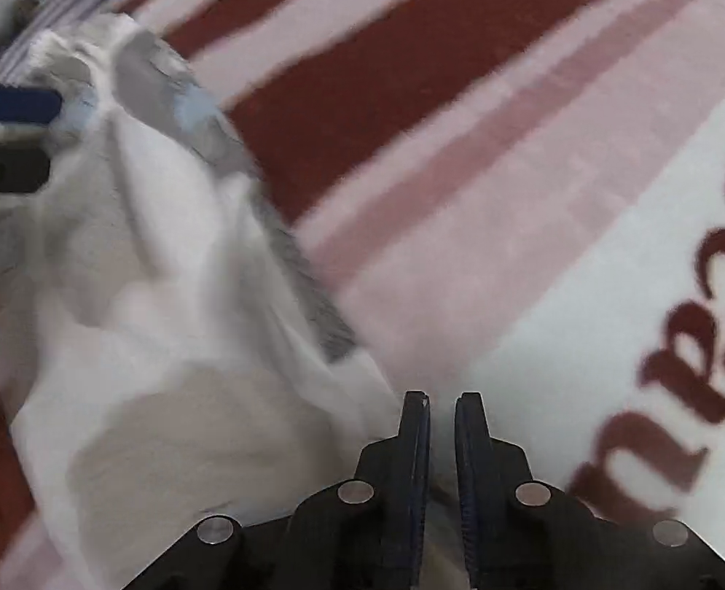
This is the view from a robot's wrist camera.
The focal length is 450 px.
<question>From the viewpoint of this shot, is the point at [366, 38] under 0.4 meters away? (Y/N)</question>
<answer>Y</answer>
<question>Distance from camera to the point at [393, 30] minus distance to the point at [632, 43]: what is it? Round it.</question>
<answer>0.03 meters</answer>
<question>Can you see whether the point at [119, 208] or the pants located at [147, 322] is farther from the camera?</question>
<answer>the point at [119, 208]</answer>
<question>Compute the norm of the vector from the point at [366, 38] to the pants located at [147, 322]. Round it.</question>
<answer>0.15 meters</answer>
